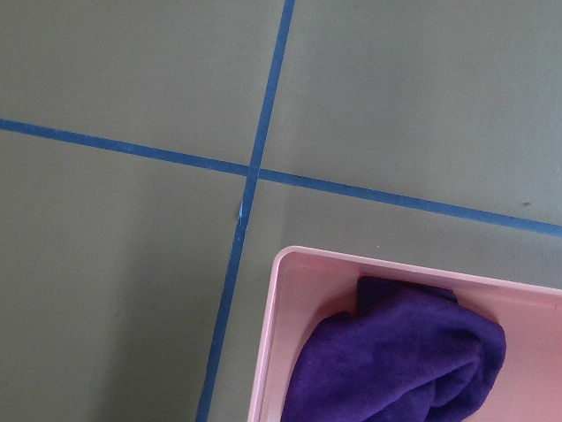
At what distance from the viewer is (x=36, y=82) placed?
1.316 feet

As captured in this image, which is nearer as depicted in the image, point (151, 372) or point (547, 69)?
point (151, 372)

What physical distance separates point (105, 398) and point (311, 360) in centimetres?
18.7

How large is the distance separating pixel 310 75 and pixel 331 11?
73mm

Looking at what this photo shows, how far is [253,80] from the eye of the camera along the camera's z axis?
40.6 centimetres

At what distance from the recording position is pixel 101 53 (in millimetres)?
406

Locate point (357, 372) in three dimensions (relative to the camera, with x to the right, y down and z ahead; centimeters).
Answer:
(6.4, 13.5, 34.2)

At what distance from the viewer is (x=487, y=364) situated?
359 mm

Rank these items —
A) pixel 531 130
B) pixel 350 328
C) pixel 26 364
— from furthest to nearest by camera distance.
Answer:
pixel 531 130 > pixel 26 364 > pixel 350 328

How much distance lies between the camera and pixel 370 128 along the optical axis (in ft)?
1.318

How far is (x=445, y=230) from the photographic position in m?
0.390

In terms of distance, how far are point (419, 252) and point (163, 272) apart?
0.241 m

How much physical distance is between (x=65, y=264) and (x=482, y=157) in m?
0.411

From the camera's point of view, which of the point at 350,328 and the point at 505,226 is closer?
the point at 350,328

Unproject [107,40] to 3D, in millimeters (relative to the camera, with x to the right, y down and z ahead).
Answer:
(-174, -171, 408)

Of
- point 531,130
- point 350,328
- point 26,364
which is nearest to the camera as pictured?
point 350,328

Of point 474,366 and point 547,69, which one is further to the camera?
point 547,69

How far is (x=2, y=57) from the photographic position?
40.4 cm

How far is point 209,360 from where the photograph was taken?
370 millimetres

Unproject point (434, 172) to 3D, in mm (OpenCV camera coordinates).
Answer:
(149, -38, 397)

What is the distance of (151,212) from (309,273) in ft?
0.523

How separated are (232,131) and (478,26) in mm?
275

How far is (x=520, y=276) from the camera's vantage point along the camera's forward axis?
0.385 meters
